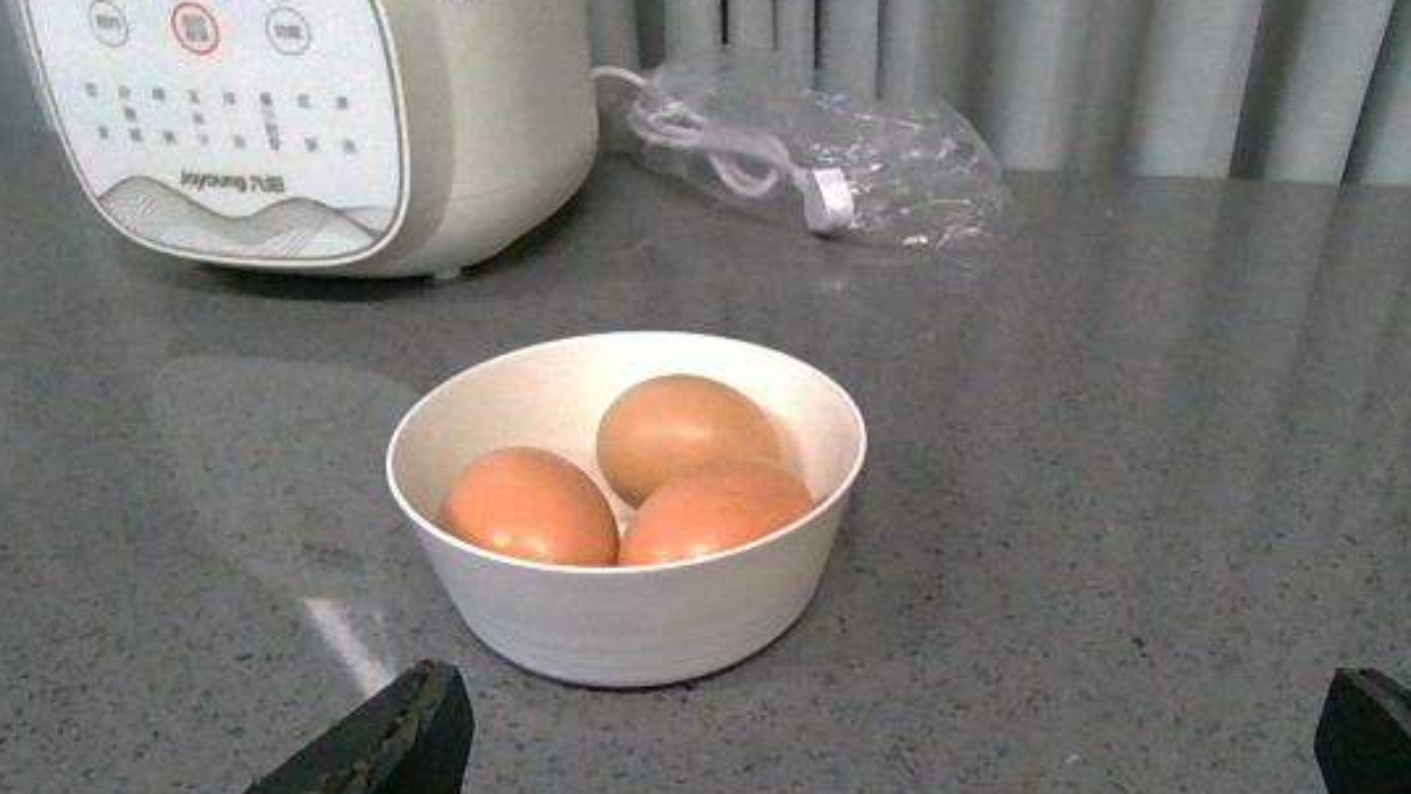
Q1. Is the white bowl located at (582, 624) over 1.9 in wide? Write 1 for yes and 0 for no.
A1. 1

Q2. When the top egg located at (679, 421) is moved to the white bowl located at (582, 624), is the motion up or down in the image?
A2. down

